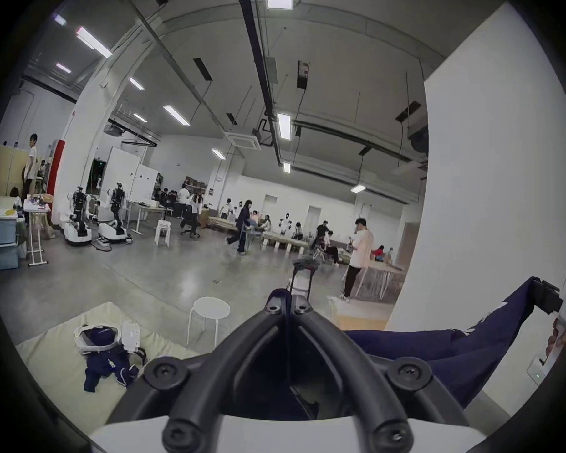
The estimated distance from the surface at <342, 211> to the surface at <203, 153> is 7.85 meters.
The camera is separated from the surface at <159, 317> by 1.43 meters.
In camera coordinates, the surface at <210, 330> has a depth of 1.56 meters.
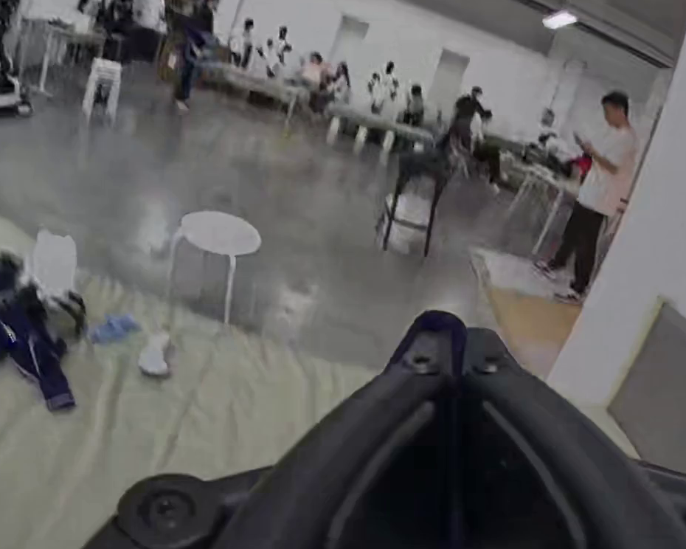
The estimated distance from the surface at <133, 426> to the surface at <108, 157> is 2.96 meters.
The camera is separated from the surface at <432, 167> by 2.92 meters.
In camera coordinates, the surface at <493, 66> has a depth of 7.21 meters.
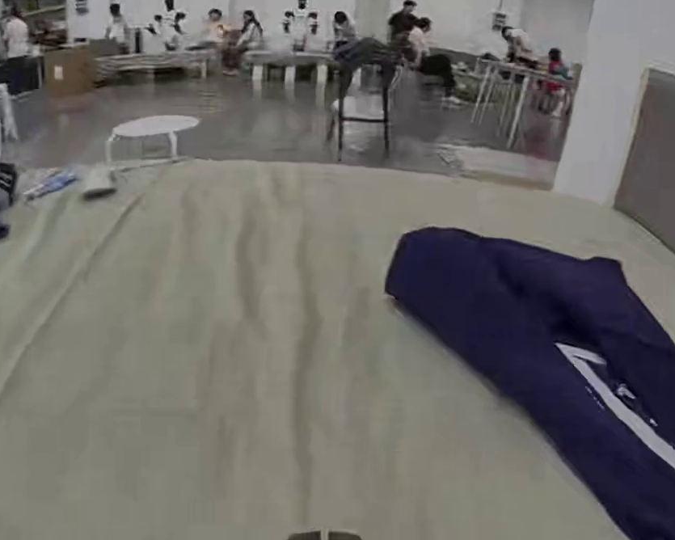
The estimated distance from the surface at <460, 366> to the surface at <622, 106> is 1.19 meters.
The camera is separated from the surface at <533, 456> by 0.35 meters.
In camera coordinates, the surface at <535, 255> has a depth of 0.56 meters.
